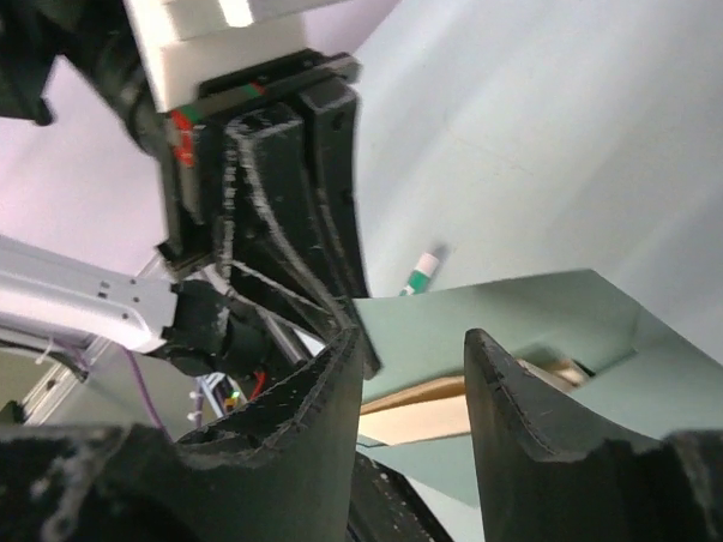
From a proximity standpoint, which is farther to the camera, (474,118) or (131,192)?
(131,192)

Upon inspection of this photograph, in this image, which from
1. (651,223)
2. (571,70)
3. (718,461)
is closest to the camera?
(718,461)

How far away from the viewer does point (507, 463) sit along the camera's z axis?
7.7cm

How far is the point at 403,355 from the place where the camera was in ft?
0.717

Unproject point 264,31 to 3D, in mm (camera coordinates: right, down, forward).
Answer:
(-31, -78, 173)

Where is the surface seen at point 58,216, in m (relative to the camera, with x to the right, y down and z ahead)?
(-0.415, -0.075, 0.751)

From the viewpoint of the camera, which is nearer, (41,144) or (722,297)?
(722,297)

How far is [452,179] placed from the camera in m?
0.588

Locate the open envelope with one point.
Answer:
(524, 307)

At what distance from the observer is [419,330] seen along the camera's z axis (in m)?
0.208

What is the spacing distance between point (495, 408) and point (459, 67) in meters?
0.640

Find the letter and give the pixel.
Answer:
(428, 409)

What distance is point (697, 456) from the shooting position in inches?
1.23

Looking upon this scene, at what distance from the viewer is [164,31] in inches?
5.89

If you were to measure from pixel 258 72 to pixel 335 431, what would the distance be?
134 millimetres

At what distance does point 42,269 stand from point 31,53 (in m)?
0.274

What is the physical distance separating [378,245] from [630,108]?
306 millimetres

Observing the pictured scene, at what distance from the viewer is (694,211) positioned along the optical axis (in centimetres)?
42.3

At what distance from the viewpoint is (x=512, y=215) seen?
52.5 centimetres
